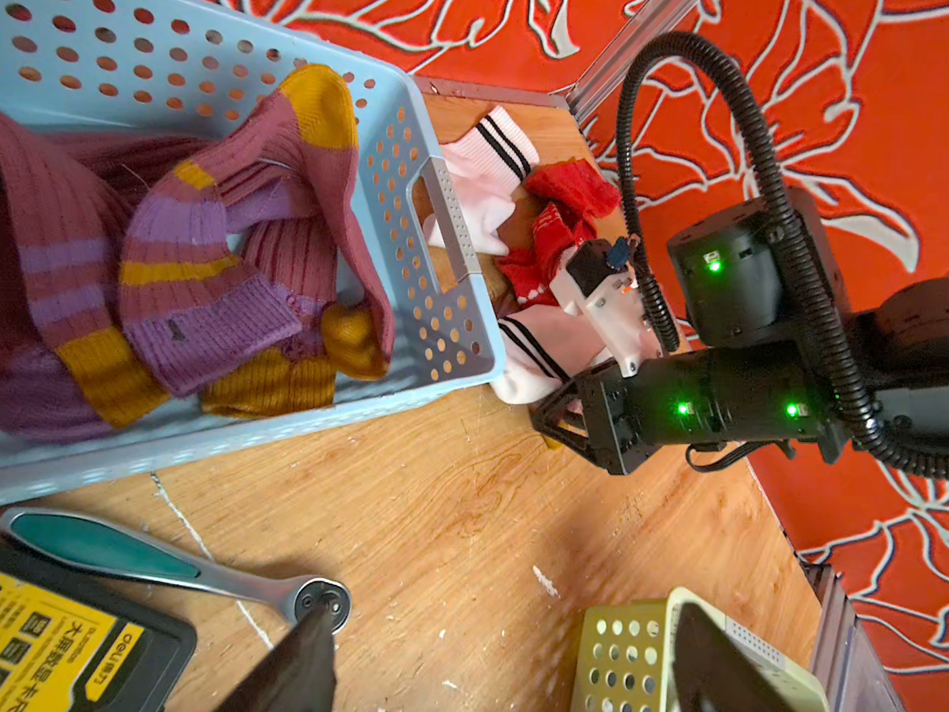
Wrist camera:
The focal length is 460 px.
[request] What's the hand-relative offset to the black-and-yellow tool case @ (5,652)? In centimeters, please.
[reply] left by 17.5, down by 6.8 and forward by 3.9
[request] What's the remaining forward stroke to the ratchet wrench @ (161,560)? In centimeters, please. Leave out the unit.
[reply] 8.5
[request] The ratchet wrench @ (161,560), left or right of the fingertips, and how much? In centimeters, please.
[reply] left by 15.4
[request] Distance between end-effector fingertips and the red sock @ (569,202)? In centimeters, please. Leave out the unit.
[reply] 42.7
